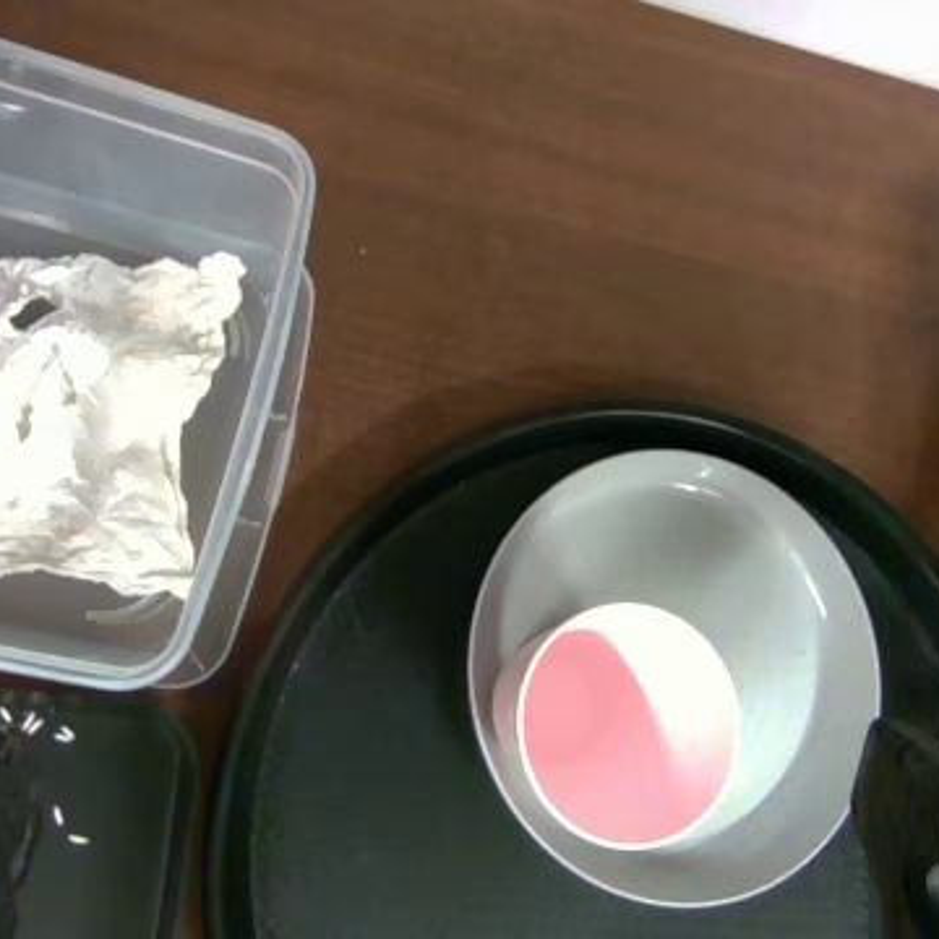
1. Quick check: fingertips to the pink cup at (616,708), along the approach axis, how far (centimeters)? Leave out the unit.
15.1
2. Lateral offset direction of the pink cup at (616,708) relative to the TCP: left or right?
right
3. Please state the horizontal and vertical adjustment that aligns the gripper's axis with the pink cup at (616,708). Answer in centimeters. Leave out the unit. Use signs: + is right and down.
[5.5, 12.5]
